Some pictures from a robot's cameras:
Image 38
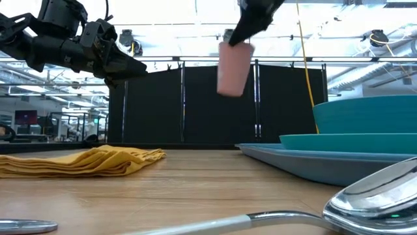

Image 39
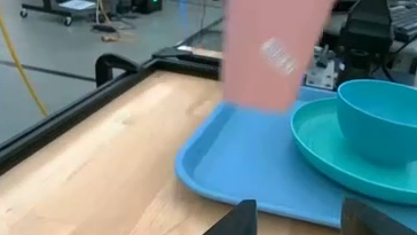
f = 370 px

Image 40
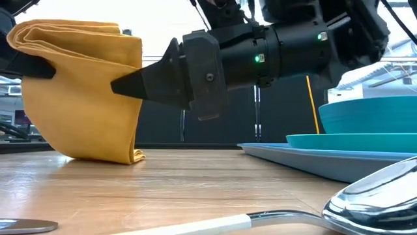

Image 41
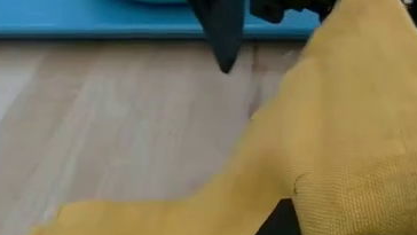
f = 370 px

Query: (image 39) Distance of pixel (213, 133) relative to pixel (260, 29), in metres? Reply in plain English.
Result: roughly 0.28 m
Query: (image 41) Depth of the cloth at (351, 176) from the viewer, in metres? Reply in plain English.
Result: 0.08 m from the camera.
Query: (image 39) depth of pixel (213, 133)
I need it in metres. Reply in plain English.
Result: I'd say 0.50 m.
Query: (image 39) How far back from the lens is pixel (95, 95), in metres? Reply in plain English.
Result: 0.58 m from the camera.
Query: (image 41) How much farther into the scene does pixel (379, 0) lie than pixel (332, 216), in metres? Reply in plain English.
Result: Around 0.04 m deeper.
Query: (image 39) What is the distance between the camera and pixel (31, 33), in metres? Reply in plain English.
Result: Somewhere near 3.96 m.
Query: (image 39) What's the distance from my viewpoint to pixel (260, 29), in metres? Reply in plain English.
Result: The camera is 0.24 m from pixel (260, 29).
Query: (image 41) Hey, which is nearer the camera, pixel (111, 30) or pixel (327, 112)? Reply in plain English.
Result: Should be pixel (327, 112).
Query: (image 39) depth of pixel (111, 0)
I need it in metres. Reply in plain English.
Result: 4.60 m or so.
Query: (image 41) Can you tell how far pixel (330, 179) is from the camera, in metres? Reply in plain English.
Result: The depth is 0.08 m.
